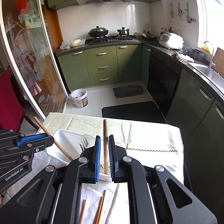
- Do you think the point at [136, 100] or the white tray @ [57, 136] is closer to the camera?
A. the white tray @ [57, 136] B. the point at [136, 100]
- A
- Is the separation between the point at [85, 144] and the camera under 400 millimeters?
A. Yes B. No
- A
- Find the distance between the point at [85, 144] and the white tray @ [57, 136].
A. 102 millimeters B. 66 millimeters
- B
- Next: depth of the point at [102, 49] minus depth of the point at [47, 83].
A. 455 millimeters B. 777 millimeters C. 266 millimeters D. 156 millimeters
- C
